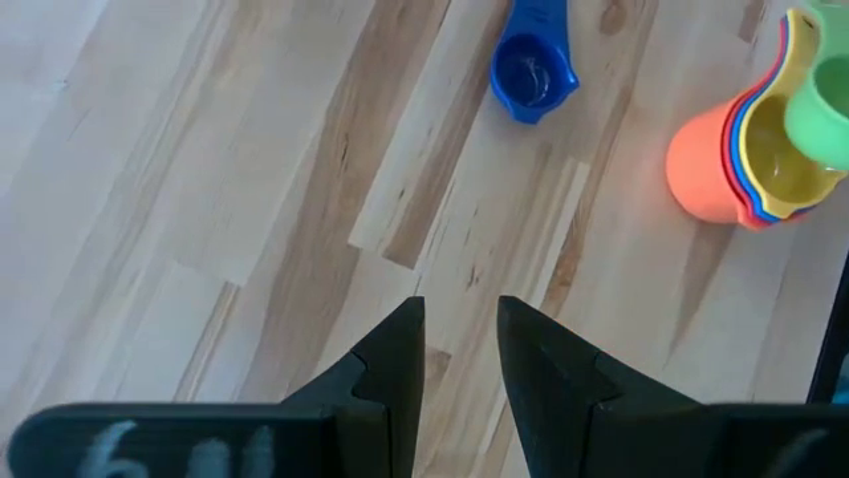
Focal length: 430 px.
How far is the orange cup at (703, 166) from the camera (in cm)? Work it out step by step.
Real size ≈ 7.1 cm
Opposite edges: (699, 115), (708, 220)
Apparent size = sqrt((708 - 699)^2 + (220 - 115)^2) = 105 px
Distance = focal length * real size / apparent size = 430 * 7.1 / 105 = 29.1 cm
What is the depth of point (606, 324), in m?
0.294
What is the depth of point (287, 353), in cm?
25.4
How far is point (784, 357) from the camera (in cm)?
32.0
